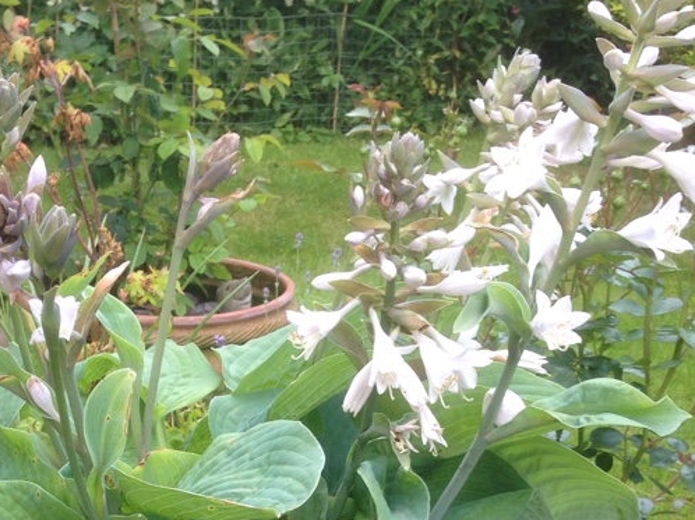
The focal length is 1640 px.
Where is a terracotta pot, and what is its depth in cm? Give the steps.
Location: (235, 319)
Opposite edges: (147, 340), (295, 287)
Apparent size = √((295 − 147)² + (340 − 287)²) = 157 px
Actual size ≈ 30.0 cm
Depth = focal length × actual size / apparent size = 1640 × 30.0 / 157 = 313.4 cm
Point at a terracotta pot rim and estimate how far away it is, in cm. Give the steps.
Location: (235, 312)
Opposite edges: (143, 326), (293, 282)
Apparent size = √((293 − 143)² + (326 − 282)²) = 156 px
Actual size ≈ 29.9 cm
Depth = focal length × actual size / apparent size = 1640 × 29.9 / 156 = 314.3 cm
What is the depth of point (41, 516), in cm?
179.0
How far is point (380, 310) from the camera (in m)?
1.663
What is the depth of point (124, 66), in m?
3.437
